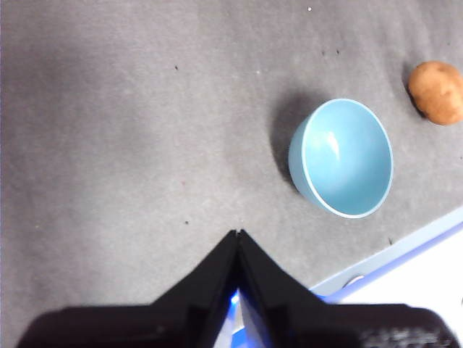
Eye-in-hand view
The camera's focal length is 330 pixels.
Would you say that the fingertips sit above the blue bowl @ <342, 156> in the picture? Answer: no
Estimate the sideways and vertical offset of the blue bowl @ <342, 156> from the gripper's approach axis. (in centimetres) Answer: 12.3 centimetres to the right, then 4.5 centimetres down
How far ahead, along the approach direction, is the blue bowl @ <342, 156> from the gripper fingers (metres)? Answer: 0.264 metres
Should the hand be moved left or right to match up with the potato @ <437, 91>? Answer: right
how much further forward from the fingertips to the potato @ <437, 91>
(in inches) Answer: 13.4 inches
